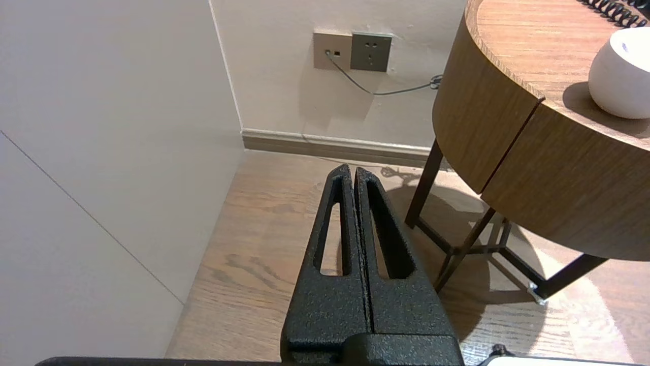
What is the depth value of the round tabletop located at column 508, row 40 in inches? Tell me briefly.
Close to 15.2 in.
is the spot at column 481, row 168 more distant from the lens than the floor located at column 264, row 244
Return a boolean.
False
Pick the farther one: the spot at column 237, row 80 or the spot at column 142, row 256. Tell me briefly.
The spot at column 237, row 80, it's more distant.
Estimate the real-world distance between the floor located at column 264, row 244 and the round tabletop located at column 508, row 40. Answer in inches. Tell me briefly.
My estimate is 29.5 in.
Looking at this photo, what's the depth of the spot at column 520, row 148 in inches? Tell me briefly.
It's 13.5 in away.
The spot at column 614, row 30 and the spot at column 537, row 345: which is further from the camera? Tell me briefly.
It would be the spot at column 537, row 345.
